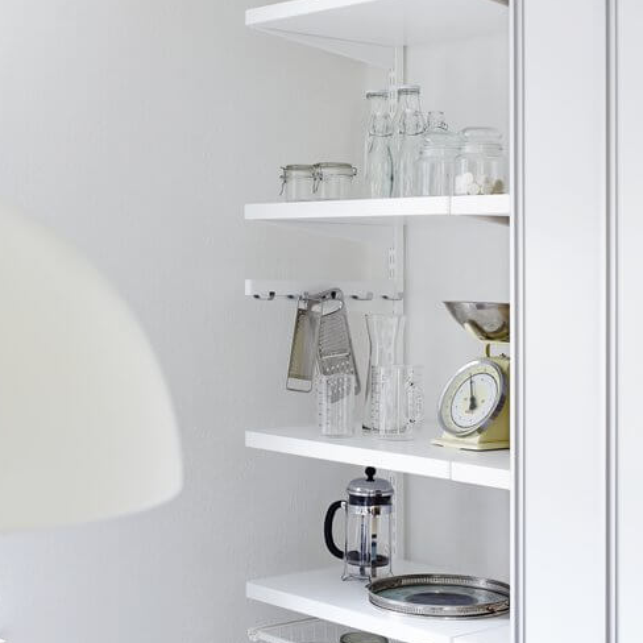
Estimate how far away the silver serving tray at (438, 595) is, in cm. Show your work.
Edges: (368, 593), (509, 598)
Real size ~ 27.4 cm
Size in pixels = sqrt((509 - 368)**2 + (598 - 593)**2) = 141 px
Focal length ~ 1300 px
Depth = focal length * real size / size in pixels = 1300 * 27.4 / 141 = 252.6 cm
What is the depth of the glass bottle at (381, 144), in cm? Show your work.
Edges: (379, 90), (379, 198)
Real size ~ 20.8 cm
Size in pixels = 198 - 90 = 108 px
Depth = focal length * real size / size in pixels = 1300 * 20.8 / 108 = 250.4 cm
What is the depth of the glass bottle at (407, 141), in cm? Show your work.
Edges: (410, 85), (407, 196)
Real size ~ 21.3 cm
Size in pixels = sqrt((410 - 407)**2 + (196 - 85)**2) = 111 px
Depth = focal length * real size / size in pixels = 1300 * 21.3 / 111 = 249.5 cm
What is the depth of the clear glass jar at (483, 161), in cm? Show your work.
Edges: (480, 126), (480, 195)
Real size ~ 12.0 cm
Size in pixels = 195 - 126 = 69 px
Depth = focal length * real size / size in pixels = 1300 * 12.0 / 69 = 226.1 cm
